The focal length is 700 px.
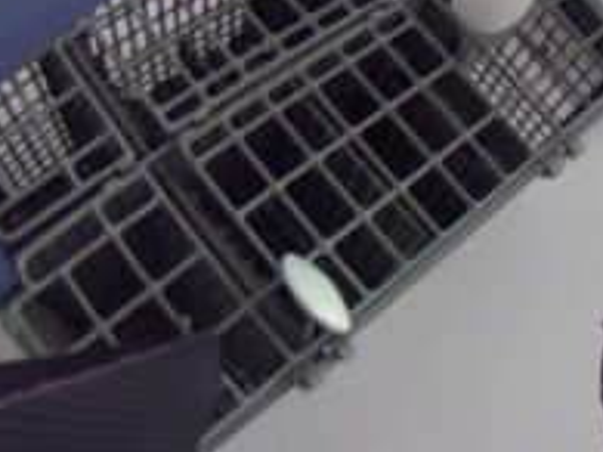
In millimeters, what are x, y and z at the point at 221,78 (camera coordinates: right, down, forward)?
(-25, -43, 207)

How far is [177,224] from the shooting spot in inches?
7.51

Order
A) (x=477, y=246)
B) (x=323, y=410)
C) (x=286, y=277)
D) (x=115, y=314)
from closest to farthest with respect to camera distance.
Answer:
(x=286, y=277) < (x=115, y=314) < (x=323, y=410) < (x=477, y=246)

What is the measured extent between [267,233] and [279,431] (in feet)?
0.408

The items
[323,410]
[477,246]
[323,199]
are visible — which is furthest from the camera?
[477,246]

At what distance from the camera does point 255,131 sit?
0.205m

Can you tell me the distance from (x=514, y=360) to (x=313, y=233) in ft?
0.531

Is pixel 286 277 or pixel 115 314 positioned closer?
pixel 286 277

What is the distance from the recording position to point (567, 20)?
0.228m

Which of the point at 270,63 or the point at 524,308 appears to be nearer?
the point at 270,63

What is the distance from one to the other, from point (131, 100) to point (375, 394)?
0.548ft

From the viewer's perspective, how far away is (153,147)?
0.670 feet

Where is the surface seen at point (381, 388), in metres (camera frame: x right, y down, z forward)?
(0.034, 0.072, 0.302)

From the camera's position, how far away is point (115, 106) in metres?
0.209

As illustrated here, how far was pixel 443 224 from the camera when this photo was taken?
0.692ft

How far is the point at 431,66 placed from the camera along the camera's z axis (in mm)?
222

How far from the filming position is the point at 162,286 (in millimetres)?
184

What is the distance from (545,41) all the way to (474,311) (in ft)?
0.451

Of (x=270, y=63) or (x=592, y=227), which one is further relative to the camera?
(x=592, y=227)

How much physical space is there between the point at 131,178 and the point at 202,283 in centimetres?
3.5

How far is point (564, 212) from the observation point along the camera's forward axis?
338 millimetres

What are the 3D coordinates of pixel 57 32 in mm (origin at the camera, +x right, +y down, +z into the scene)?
(-43, -31, 111)

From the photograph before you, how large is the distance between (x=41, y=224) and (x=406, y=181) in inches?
4.13
